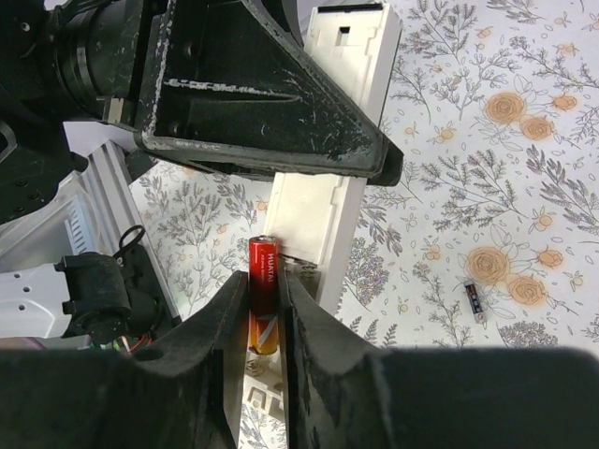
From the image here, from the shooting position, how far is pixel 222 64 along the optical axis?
0.148 m

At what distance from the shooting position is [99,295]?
404 millimetres

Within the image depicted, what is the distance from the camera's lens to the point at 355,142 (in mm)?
129

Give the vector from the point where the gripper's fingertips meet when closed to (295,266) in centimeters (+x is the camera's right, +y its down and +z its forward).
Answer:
(1.2, -0.5, -0.4)

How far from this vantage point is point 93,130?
2.074ft

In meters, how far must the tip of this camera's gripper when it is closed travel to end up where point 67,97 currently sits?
0.141

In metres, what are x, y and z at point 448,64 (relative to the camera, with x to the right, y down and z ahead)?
(0.181, -0.196, 0.511)

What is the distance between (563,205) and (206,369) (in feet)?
1.491

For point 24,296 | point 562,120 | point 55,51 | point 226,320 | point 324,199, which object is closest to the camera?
point 226,320

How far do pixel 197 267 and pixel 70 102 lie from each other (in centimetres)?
35.3

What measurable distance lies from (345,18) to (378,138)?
4.8cm

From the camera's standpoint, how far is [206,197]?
1.836 ft

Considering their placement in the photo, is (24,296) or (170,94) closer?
(170,94)

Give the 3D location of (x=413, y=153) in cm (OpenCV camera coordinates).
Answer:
(13.2, -8.3, 48.8)

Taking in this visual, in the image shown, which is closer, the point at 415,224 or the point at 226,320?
the point at 226,320

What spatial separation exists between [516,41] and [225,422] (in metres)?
0.552

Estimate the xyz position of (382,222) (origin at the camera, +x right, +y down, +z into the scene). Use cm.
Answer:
(9.3, -0.3, 47.3)

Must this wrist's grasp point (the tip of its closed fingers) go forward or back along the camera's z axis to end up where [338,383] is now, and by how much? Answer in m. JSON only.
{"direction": "back", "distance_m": 0.105}

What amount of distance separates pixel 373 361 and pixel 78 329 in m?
0.445

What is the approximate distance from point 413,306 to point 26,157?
1.219 ft

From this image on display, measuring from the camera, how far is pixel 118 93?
0.485 feet

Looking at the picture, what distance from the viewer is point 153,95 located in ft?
0.459

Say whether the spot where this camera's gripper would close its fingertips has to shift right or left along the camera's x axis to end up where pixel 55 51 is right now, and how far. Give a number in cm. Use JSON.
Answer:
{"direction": "left", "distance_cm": 10.3}

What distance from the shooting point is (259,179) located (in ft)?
0.628

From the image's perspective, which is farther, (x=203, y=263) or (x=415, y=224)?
(x=203, y=263)

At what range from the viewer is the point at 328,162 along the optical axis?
0.131 meters

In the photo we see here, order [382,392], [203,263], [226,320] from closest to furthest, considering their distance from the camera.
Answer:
[382,392]
[226,320]
[203,263]
